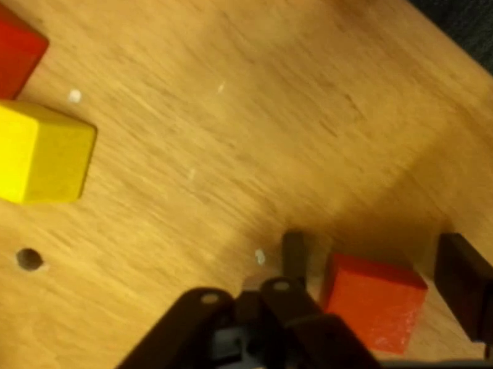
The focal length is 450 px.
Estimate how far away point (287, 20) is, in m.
0.144
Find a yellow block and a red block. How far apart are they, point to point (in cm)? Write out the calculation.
Yellow block: pixel (26, 145), depth ≈ 13.6 cm
Red block: pixel (377, 290), depth ≈ 15.4 cm
Gap across the image ≈ 11.8 cm
Depth gap = 15.4 − 13.6 = 1.8 cm
Distance = √(gap across the image² + depth gap²) = √(11.8² + 1.8²) = 11.9 cm
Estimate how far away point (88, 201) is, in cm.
16.2
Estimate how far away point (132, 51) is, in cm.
14.7
